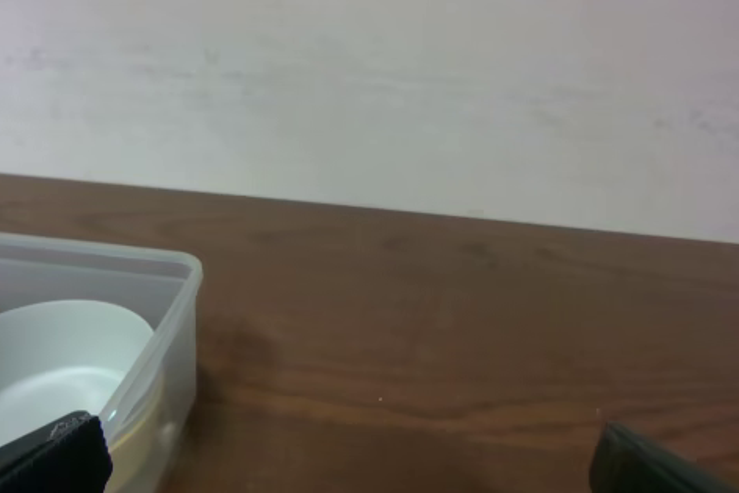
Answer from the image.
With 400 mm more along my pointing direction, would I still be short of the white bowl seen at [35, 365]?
no

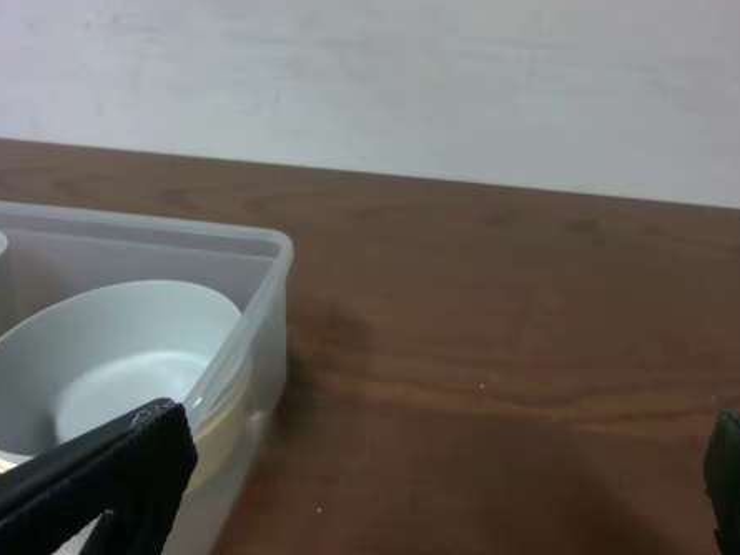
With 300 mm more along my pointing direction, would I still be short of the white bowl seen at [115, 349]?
no

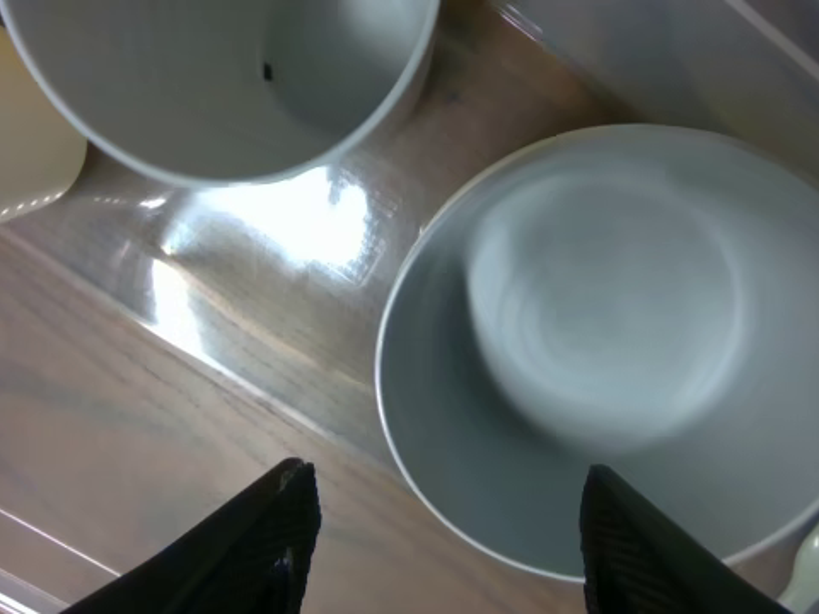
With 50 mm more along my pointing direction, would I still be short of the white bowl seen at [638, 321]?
yes

